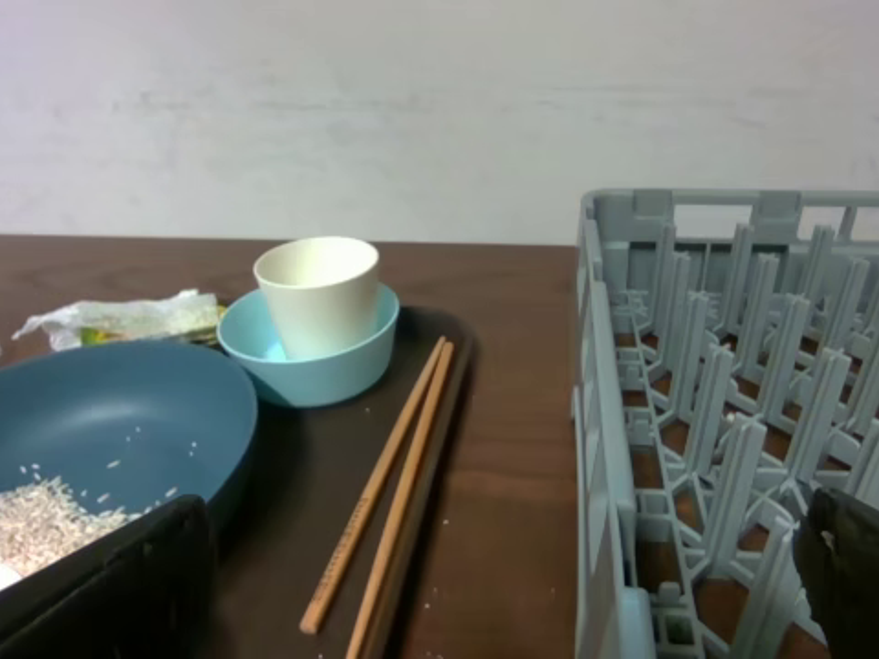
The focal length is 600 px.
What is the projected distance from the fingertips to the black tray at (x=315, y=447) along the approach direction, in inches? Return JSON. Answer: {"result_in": 8.6}
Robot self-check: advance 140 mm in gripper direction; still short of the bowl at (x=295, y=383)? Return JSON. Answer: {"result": true}
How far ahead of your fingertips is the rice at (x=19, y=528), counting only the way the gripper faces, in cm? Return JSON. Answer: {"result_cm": 15.5}
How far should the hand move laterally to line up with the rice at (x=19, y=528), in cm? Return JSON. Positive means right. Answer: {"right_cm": -24.3}
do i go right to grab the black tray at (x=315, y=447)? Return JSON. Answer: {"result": false}
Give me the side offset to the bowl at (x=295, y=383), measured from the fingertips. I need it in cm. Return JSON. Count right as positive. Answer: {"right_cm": -12.6}
